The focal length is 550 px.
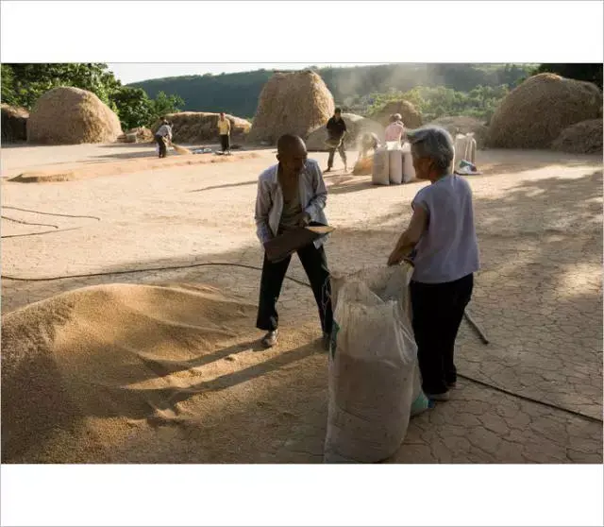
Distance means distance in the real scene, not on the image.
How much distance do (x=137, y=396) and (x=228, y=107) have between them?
5514 cm

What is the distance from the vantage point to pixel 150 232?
6.66 meters

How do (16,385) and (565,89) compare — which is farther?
(565,89)

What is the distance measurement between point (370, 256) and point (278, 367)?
2.40 metres

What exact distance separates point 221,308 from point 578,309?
2528 millimetres

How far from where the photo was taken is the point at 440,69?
46.8 meters

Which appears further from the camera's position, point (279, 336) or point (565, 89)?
point (565, 89)

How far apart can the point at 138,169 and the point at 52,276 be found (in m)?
8.38

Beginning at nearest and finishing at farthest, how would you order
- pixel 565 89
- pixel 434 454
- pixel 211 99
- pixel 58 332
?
1. pixel 434 454
2. pixel 58 332
3. pixel 565 89
4. pixel 211 99

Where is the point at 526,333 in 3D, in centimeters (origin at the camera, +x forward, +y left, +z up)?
(354, -145, -45)

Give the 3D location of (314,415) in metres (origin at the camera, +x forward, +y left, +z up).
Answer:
(2.73, -0.06, -0.75)

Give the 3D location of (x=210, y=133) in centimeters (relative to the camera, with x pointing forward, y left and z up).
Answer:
(2167, 360, 513)

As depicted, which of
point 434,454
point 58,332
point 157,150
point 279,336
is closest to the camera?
point 434,454

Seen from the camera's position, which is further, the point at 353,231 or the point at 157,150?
the point at 157,150

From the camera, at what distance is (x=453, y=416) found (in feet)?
8.66

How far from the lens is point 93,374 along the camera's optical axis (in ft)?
9.57

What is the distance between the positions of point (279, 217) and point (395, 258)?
912mm

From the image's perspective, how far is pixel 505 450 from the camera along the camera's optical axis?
239 centimetres

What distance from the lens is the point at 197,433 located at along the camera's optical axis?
2.61 m

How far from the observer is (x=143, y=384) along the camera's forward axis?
296 cm

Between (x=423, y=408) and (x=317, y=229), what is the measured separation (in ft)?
3.61

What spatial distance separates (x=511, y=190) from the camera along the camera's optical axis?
340 inches

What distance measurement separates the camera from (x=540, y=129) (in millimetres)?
14805
